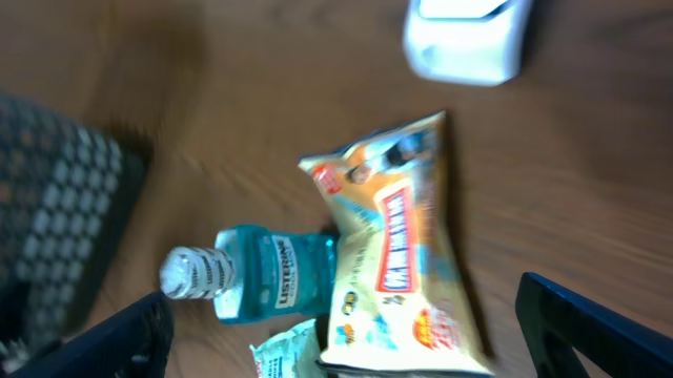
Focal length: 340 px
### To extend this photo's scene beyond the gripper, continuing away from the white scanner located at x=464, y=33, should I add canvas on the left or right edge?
left

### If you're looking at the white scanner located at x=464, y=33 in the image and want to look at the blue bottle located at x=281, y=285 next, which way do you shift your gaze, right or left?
left

